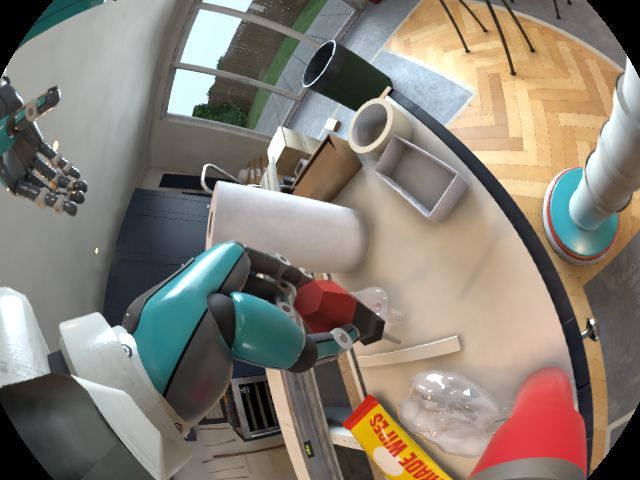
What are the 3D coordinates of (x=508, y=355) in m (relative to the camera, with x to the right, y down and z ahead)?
(0.217, 0.133, 0.156)

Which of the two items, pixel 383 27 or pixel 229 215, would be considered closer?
pixel 229 215

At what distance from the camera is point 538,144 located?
58.0cm

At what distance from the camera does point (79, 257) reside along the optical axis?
96.3 centimetres

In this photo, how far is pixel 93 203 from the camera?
115.0 centimetres

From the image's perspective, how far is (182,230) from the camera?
210.0 cm

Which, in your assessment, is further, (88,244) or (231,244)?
(88,244)

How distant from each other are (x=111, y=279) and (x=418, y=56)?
10.905 feet

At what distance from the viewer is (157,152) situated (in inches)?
107.03

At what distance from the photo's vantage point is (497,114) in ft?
2.460

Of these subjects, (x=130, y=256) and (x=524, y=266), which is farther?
(x=130, y=256)

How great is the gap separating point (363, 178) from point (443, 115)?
1158 millimetres

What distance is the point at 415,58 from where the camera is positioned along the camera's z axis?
117.9 centimetres

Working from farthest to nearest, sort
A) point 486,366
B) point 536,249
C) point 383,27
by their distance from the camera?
point 383,27
point 486,366
point 536,249

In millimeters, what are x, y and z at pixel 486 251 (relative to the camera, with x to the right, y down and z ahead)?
(199, 14, 204)

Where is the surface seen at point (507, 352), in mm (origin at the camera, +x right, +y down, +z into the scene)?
(216, 130, 158)

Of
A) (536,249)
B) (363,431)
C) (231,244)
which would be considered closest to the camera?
(231,244)

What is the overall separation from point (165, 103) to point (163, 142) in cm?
67.0

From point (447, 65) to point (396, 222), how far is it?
1545 mm

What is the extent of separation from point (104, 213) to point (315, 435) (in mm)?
2556

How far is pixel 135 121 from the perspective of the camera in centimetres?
165.6

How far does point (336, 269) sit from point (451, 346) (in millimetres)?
224

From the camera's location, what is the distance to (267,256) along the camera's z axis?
10.0 cm
